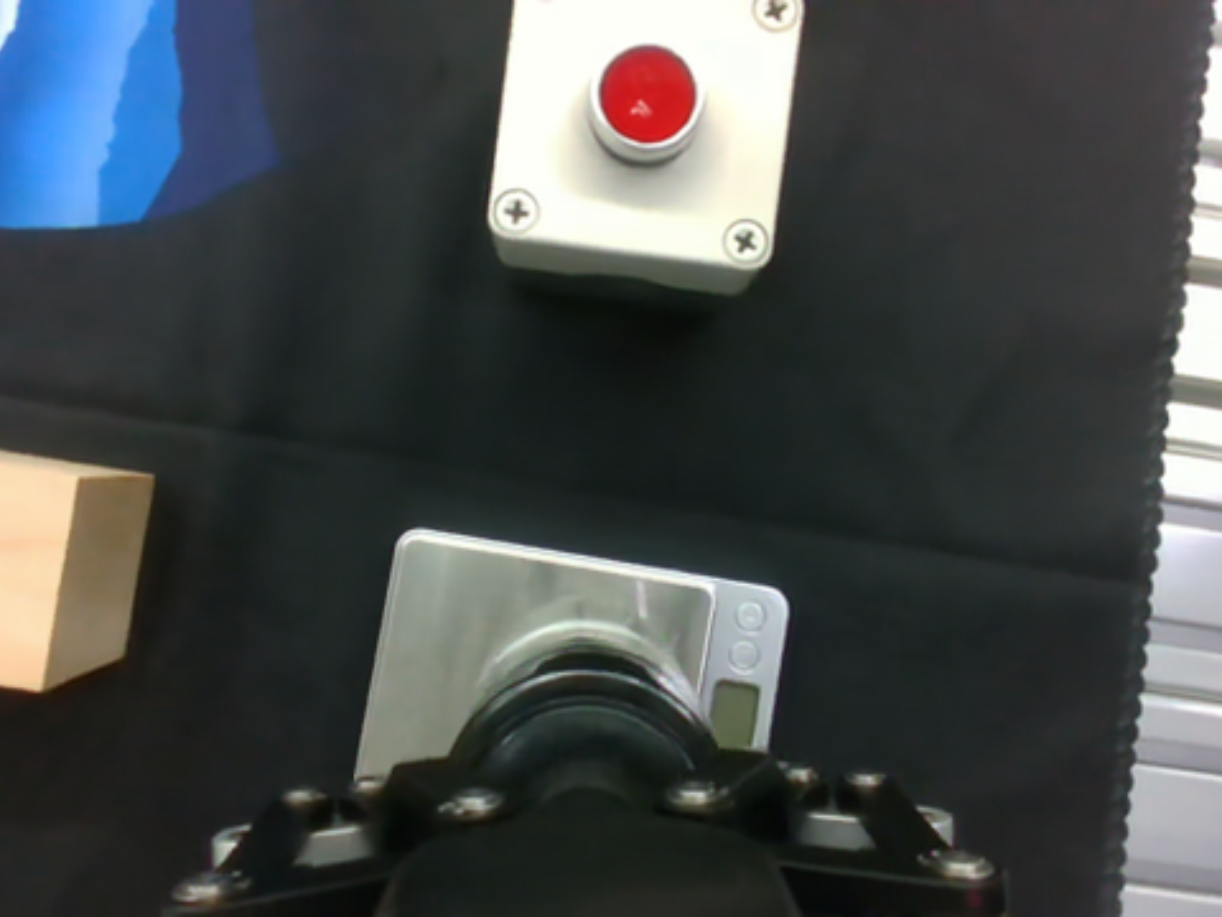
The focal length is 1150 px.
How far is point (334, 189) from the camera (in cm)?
37.6
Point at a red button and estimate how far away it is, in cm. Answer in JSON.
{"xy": [645, 87], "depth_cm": 28.4}
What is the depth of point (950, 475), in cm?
38.1
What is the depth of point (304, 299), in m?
0.374
